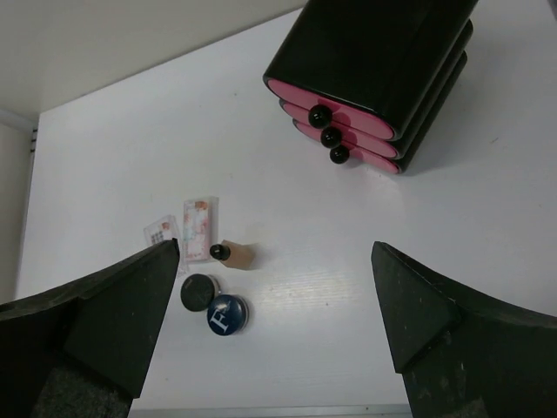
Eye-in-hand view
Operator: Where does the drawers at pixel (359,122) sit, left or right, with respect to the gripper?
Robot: The drawers at pixel (359,122)? right.
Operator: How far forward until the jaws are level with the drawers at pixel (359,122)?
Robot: The drawers at pixel (359,122) is 25.3 cm ahead.
